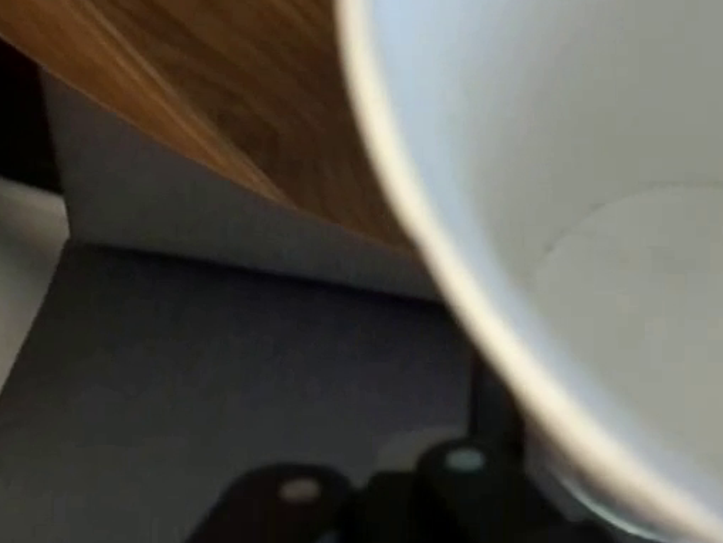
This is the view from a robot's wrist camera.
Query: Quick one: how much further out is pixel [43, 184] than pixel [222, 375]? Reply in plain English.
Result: Behind pixel [222, 375], at a greater camera distance, sits pixel [43, 184], by 2 feet.
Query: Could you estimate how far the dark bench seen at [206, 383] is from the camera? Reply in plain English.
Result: The photo places the dark bench seen at [206, 383] at a depth of 5 feet.
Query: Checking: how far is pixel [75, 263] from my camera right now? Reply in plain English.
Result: Pixel [75, 263] has a depth from the camera of 5 feet.
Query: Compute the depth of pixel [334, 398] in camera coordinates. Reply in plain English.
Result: The estimated depth of pixel [334, 398] from the camera is 5 feet.
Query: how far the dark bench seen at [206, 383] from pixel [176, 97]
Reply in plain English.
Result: The straight-line distance between the dark bench seen at [206, 383] and pixel [176, 97] is 3 feet.
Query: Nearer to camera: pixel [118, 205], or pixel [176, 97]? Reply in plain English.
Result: In the depth comparison of pixel [118, 205] and pixel [176, 97], the closer one is pixel [176, 97].
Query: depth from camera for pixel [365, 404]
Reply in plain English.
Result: Pixel [365, 404] sits 5 feet from the camera.
